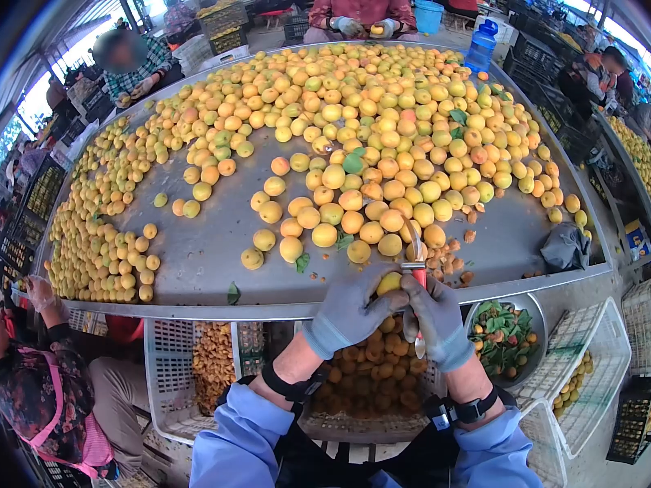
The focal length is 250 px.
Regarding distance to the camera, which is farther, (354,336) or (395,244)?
(395,244)

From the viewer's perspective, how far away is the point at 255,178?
586 mm

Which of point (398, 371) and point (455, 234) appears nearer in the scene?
point (455, 234)

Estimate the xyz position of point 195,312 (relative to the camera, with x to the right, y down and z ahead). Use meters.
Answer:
(-0.244, 0.124, 0.410)

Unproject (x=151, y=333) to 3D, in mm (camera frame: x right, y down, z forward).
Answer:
(-554, 268, 611)

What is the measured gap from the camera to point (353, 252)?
0.441 metres

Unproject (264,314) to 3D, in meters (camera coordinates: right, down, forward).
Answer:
(-0.105, 0.117, 0.402)

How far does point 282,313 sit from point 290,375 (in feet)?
0.399

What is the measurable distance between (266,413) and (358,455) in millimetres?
590

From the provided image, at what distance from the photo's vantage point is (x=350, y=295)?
0.973 ft

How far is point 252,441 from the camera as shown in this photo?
24.7 centimetres

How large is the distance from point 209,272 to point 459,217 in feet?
1.810

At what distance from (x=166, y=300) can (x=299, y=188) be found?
1.342 ft

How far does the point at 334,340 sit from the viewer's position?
0.300 metres

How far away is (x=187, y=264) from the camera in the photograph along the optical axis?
0.511 metres

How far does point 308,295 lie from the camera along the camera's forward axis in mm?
455

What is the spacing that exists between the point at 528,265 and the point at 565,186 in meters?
0.375

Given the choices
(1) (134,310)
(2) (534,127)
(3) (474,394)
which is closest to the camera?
(3) (474,394)

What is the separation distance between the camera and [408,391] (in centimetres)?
56.9

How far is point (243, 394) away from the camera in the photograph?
27.9 cm

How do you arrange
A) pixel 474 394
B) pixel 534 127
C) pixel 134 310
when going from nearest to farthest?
1. pixel 474 394
2. pixel 134 310
3. pixel 534 127

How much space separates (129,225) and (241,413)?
63.9 centimetres

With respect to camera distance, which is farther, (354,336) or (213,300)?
(213,300)
